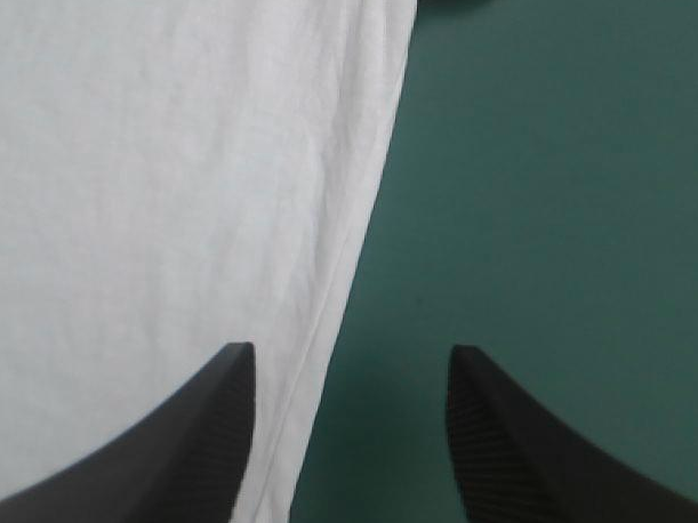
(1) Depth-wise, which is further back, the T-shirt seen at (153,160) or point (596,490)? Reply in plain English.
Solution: The T-shirt seen at (153,160).
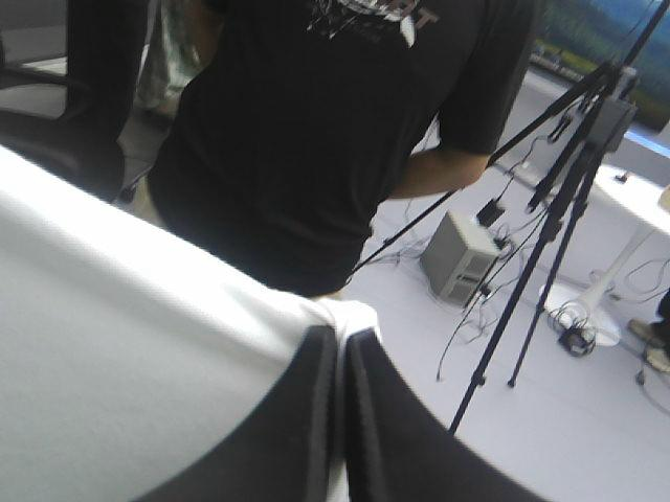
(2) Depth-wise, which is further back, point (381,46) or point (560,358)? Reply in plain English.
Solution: Point (560,358).
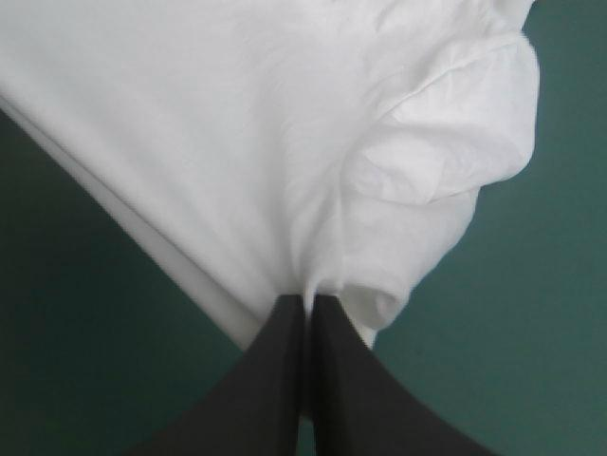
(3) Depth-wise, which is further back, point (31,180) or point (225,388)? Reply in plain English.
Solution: Point (31,180).
